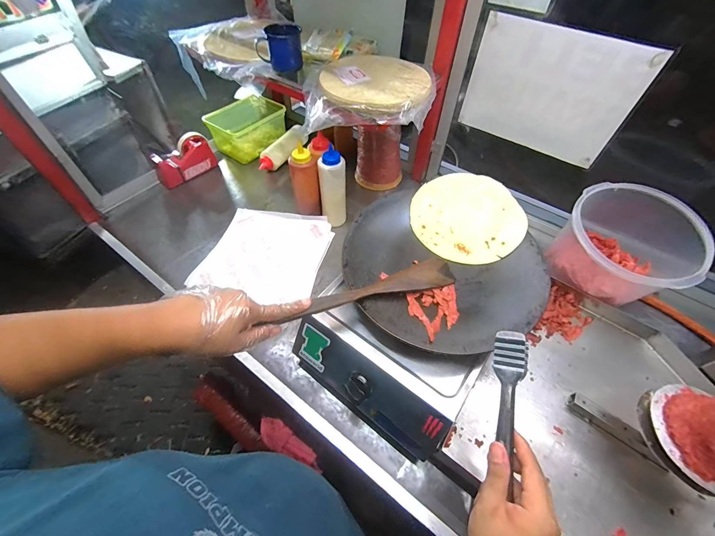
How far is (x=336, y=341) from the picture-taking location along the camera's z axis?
20.40 inches

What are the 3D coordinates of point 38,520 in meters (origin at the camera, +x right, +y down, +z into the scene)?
(-0.191, 0.151, 0.185)

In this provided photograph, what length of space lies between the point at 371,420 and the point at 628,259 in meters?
0.628

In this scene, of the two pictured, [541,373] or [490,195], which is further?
[490,195]

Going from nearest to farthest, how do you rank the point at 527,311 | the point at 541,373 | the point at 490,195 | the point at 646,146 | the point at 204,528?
the point at 204,528
the point at 527,311
the point at 541,373
the point at 490,195
the point at 646,146

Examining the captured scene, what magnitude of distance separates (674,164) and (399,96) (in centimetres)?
70.4

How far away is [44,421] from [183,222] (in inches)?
58.99

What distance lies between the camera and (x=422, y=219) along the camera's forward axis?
1.945ft

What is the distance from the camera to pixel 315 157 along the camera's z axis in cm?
68.0

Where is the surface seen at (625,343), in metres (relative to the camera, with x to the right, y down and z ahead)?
(0.506, 0.142, 0.583)

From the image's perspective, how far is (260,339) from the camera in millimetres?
397

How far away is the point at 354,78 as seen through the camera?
0.618 metres

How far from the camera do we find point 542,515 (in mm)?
289

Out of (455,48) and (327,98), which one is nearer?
(327,98)

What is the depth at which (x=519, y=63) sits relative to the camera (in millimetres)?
600

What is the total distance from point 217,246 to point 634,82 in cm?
87.5

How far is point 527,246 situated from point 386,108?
1.141 feet

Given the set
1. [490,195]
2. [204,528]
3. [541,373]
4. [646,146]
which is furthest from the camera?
[646,146]

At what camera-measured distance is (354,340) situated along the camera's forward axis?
521 millimetres

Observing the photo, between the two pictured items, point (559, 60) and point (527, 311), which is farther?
point (559, 60)

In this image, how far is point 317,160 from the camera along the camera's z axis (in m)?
0.678

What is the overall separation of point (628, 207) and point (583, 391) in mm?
409

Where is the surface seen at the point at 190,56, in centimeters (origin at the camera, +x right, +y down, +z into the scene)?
(-43.8, -55.4, 80.9)
